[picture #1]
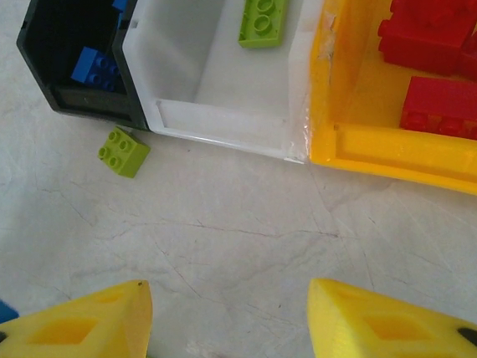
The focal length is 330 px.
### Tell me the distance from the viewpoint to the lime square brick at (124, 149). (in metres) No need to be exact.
0.26 meters

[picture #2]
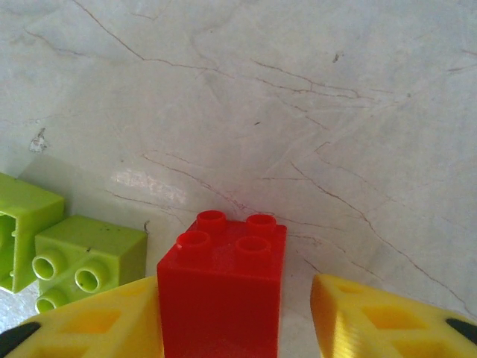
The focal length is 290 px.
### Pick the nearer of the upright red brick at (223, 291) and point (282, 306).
the upright red brick at (223, 291)

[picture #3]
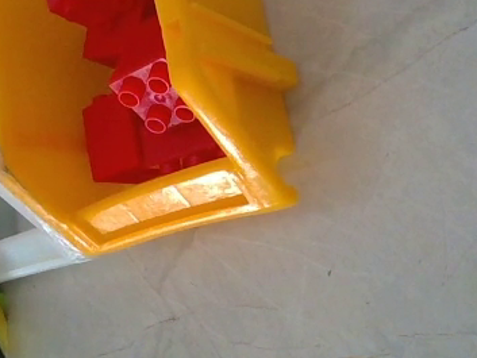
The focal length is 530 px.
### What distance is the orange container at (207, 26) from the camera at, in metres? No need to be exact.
0.18 meters

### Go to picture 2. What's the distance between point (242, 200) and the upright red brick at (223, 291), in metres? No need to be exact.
0.03 meters

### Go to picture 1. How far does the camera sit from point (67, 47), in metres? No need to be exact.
0.28 meters

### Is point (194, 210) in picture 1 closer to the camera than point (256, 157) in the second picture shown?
no

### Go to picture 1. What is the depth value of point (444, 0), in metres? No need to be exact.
0.16 meters

